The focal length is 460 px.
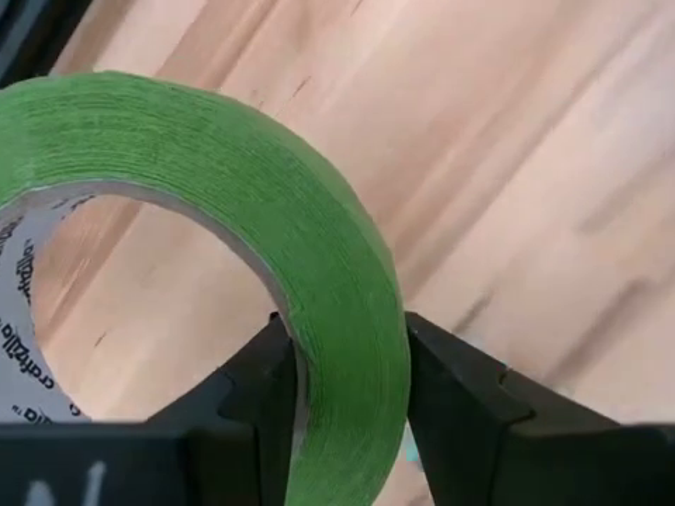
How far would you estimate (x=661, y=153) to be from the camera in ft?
0.567

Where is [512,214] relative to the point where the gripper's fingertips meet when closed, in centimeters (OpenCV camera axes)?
(6.4, -3.5, 6.9)

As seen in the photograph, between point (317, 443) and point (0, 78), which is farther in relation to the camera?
point (0, 78)

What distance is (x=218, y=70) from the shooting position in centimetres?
18.4

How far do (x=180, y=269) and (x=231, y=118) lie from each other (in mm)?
129

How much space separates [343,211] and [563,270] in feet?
0.432

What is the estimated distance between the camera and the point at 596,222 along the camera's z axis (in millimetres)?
177

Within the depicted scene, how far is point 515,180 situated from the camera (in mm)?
178

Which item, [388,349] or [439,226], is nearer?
[388,349]

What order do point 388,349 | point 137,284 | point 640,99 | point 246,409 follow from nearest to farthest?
point 246,409 → point 388,349 → point 640,99 → point 137,284

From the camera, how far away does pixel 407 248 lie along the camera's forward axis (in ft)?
0.602

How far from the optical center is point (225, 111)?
0.077m

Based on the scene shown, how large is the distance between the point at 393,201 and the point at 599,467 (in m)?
0.144

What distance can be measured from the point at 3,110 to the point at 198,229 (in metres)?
0.116

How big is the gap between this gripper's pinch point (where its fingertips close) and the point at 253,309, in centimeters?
9.0

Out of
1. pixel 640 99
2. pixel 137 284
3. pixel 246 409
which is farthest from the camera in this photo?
pixel 137 284

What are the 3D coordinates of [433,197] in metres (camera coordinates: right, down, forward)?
(0.037, -0.022, 0.181)

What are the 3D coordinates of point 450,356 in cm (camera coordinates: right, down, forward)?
(2.0, 1.8, 8.2)

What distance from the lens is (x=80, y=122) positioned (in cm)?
7.6

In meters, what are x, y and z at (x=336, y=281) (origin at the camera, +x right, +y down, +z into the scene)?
(0.000, 0.005, 0.082)

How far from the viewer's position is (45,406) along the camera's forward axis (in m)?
0.107

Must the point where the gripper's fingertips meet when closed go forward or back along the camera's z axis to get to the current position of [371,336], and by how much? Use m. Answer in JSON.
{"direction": "back", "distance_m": 0.025}

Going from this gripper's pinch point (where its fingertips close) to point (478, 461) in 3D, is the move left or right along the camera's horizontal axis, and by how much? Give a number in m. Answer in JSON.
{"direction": "right", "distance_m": 0.018}

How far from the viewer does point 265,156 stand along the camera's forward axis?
0.078m

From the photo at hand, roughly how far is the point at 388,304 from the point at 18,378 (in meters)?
0.089

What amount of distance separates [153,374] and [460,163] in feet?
0.517
